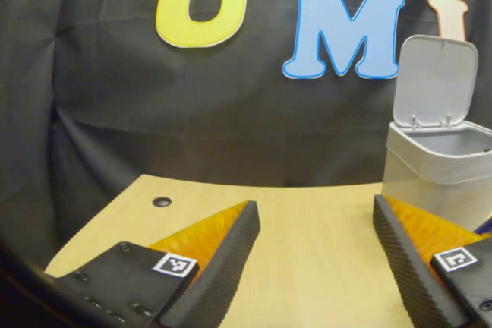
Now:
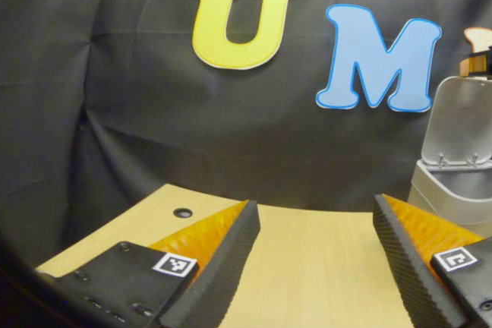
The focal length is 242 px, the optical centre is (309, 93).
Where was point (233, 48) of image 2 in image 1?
[196, 27]
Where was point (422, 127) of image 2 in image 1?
[392, 91]
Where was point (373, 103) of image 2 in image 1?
[341, 71]
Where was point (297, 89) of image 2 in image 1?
[263, 62]
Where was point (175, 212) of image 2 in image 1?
[154, 202]
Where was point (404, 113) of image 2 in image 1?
[372, 80]
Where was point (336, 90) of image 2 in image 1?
[303, 60]
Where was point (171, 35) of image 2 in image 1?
[135, 20]
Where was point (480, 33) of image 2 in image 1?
[444, 2]
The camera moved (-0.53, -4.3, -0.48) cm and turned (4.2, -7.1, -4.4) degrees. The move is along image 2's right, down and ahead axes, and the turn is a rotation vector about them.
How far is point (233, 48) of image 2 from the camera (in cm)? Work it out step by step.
In image 1: (196, 27)
Lens distortion: too large to triangulate
Depth: about 70.3 cm
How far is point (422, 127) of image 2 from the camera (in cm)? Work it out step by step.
In image 1: (392, 91)
Lens distortion: too large to triangulate
Depth: about 73.8 cm
